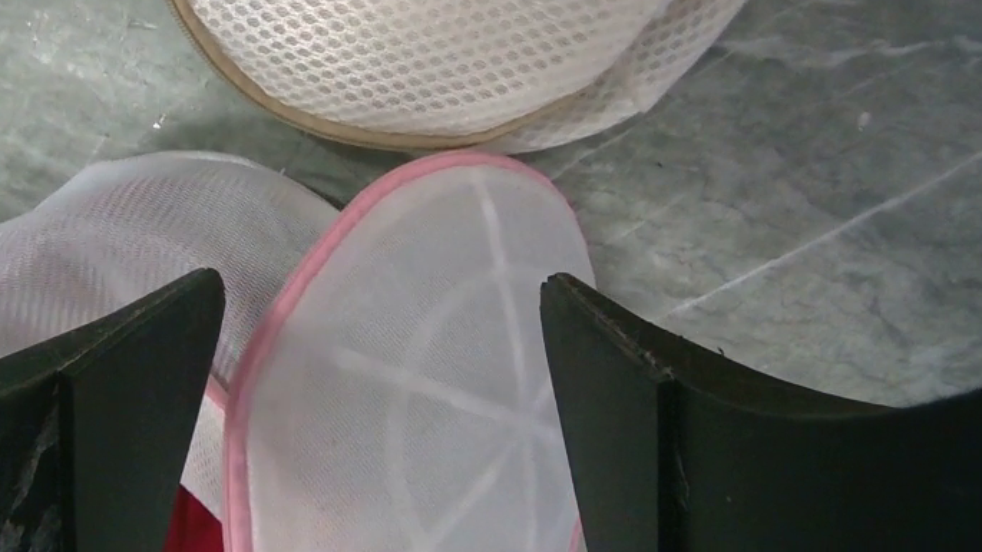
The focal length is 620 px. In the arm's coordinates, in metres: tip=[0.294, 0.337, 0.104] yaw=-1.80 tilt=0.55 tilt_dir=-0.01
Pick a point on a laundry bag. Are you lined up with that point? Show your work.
Laundry bag: pixel (433, 6)
Where the gripper would land: (392, 255)
Error right in the picture ≈ 0.007 m
Error up in the picture ≈ 0.062 m
Picture right, in the arm's axes = (cos(yaw), sin(yaw)) = (cos(-1.80), sin(-1.80)) = (-0.227, -0.974)
Picture up, in the arm's axes = (-sin(yaw), cos(yaw)) = (0.974, -0.227)
Move = error right × picture right + error up × picture up = 0.007 × (-0.227, -0.974) + 0.062 × (0.974, -0.227) = (0.059, -0.021) m
Target = tip + move = (0.294, 0.337) + (0.059, -0.021) = (0.353, 0.316) m
Distance to move = √(0.059² + (-0.021)²) = 0.063 m
Lined up (within 0.02 m)? 0.063 ≥ 0.02, so no
